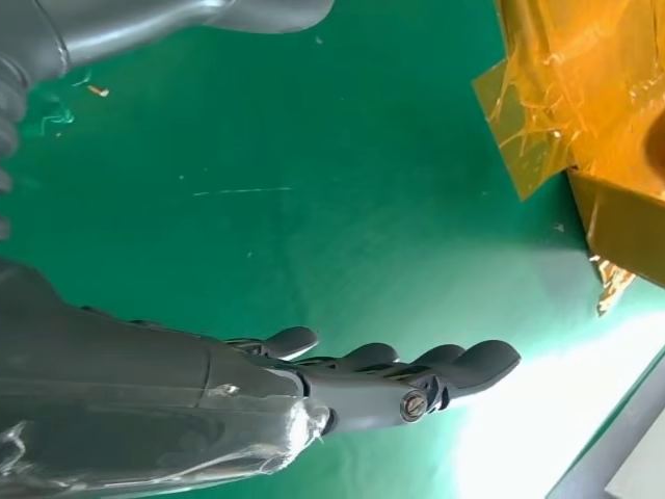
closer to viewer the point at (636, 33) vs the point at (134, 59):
the point at (134, 59)
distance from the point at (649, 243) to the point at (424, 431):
20.9 centimeters
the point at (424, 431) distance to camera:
32.1 centimeters
